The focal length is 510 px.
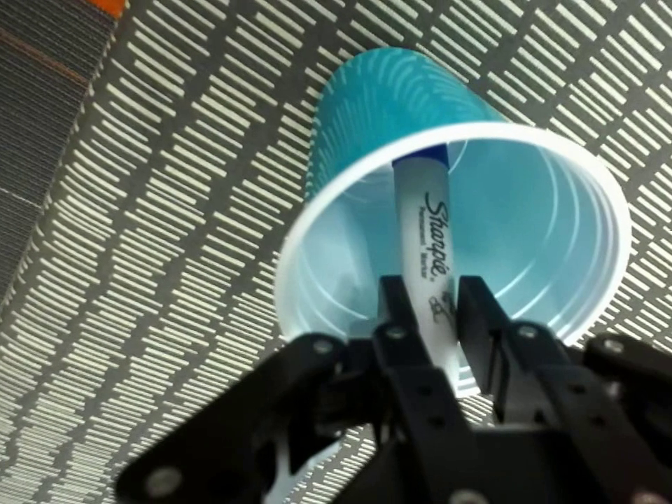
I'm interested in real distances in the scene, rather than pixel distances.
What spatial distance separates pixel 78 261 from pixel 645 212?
11.75 inches

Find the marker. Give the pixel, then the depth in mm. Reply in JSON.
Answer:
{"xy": [423, 217], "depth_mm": 173}

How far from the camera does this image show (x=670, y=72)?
0.230m

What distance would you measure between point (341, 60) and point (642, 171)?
16.2cm

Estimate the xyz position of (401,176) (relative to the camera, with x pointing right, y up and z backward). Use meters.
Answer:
(0.023, 0.027, -0.181)

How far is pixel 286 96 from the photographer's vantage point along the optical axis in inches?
8.84

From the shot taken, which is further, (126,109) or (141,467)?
(126,109)

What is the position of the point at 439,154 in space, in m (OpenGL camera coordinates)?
(0.037, 0.035, -0.184)

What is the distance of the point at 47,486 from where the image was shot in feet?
1.226

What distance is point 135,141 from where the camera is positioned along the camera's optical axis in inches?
9.08

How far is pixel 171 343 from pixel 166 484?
23.6 centimetres

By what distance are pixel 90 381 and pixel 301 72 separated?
231 millimetres

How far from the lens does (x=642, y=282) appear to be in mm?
300

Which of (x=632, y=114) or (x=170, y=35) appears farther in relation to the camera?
(x=632, y=114)

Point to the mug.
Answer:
[388, 105]

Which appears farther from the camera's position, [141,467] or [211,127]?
[211,127]

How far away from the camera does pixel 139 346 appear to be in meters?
0.304

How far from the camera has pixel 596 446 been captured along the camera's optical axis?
3.17 inches

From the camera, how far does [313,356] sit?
115 mm
